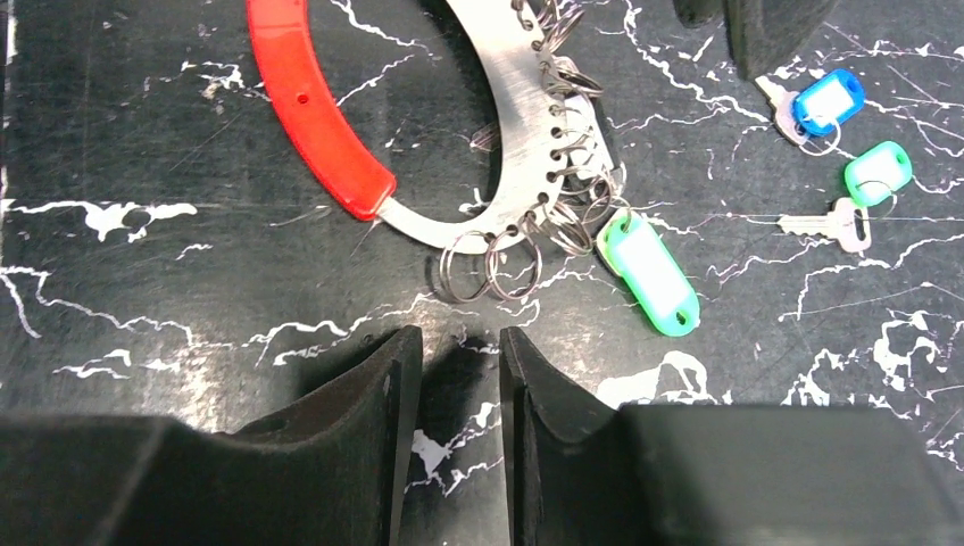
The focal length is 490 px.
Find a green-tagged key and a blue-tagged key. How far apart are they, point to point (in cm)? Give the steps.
Green-tagged key: at (633, 253), depth ≈ 17.4 cm
Blue-tagged key: at (828, 102), depth ≈ 22.3 cm
Offset in the image plane ≈ 12.6 cm
Depth offset = 22.3 − 17.4 = 4.9 cm
Straight-line distance = √(offset in the image plane² + depth offset²) = √(12.6² + 4.9²) = 13.5 cm
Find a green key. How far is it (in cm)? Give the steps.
Position in the image: (878, 173)
Edges: (865, 154), (891, 193)
Size in the image = √((891 − 865)² + (193 − 154)²) = 47 px
Physical size ≈ 2.2 cm
Depth = focal length × physical size / size in the image = 490 × 2.2 / 47 = 22.9 cm
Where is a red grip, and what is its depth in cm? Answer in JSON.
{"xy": [346, 167], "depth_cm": 14.8}
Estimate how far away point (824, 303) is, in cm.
20.9
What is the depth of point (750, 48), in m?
0.105
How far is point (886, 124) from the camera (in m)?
0.239
